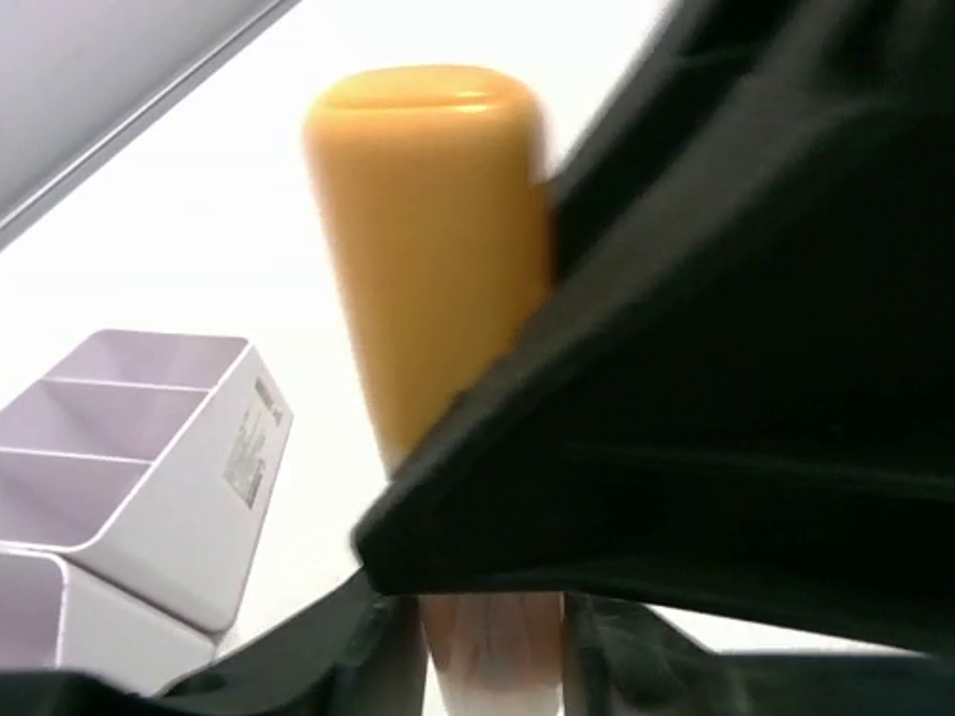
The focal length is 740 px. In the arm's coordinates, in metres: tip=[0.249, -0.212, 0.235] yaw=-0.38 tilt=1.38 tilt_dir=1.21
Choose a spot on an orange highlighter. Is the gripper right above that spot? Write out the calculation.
Orange highlighter: pixel (423, 152)
Spot straight below the gripper: (493, 544)
Offset right in the picture ≈ 0.003 m
Offset up in the picture ≈ 0.001 m
Picture right, in the arm's axes = (cos(yaw), sin(yaw)) = (cos(-0.38), sin(-0.38)) = (0.929, -0.371)
Picture up, in the arm's axes = (-sin(yaw), cos(yaw)) = (0.371, 0.929)
Move = offset right × picture right + offset up × picture up = 0.003 × (0.929, -0.371) + 0.001 × (0.371, 0.929) = (0.003, 0.000) m
Target = tip + move = (0.249, -0.212) + (0.003, 0.000) = (0.252, -0.212) m
Distance to move = √(0.003² + 0.000²) = 0.003 m
Lined up (within 0.02 m)? 0.003 < 0.02, so yes
